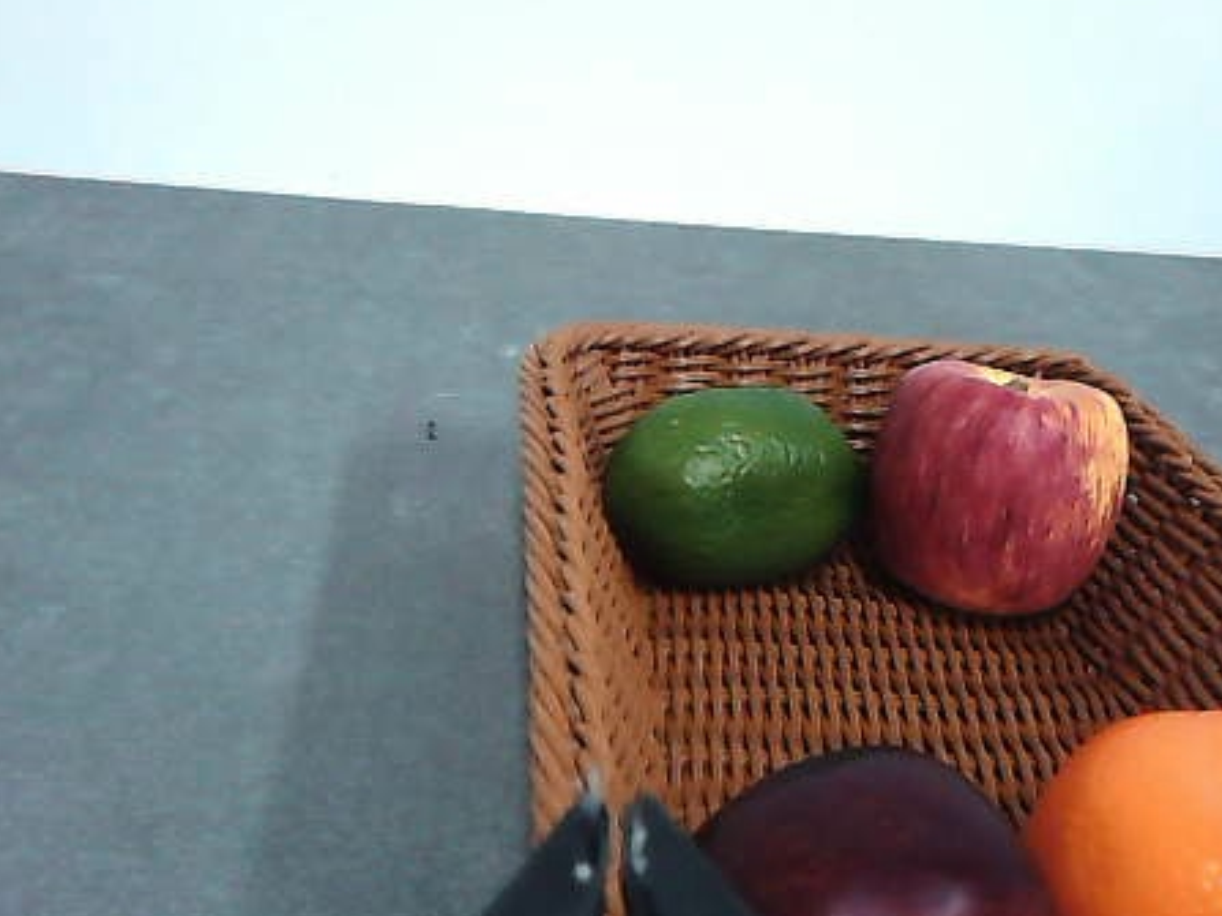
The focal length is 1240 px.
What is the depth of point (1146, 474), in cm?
36.6
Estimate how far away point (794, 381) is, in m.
0.409
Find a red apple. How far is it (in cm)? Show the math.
Location: (1001, 466)
Edges: (873, 469), (1117, 513)
Size in the image = sqrt((1117 - 873)^2 + (513 - 469)^2) = 248 px
Physical size ≈ 6.7 cm
Depth = focal length * physical size / size in the image = 1240 * 6.7 / 248 = 33.5 cm
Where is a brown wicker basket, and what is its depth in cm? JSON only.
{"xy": [679, 693], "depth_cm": 32.8}
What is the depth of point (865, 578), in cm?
38.4
